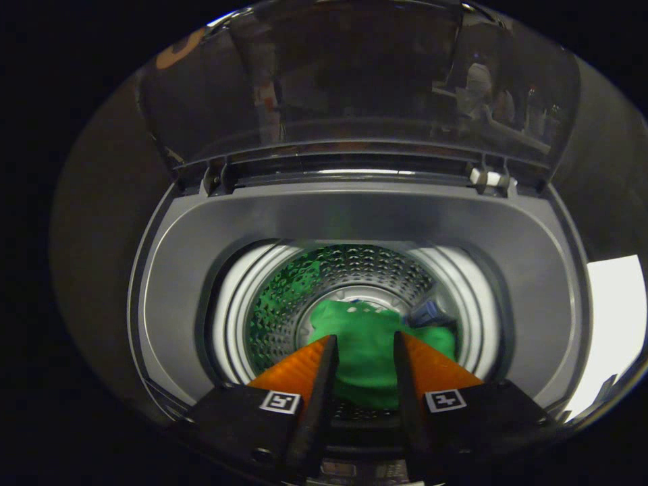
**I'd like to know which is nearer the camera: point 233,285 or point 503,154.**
Point 503,154

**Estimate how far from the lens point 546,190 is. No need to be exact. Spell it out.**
Eleven centimetres

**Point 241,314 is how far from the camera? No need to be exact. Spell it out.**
Nineteen centimetres

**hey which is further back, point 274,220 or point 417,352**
Point 274,220

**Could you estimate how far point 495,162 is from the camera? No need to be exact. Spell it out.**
Twelve centimetres

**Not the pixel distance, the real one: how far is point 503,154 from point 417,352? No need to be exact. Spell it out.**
Seventeen centimetres

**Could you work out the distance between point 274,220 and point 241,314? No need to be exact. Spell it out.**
Eleven centimetres

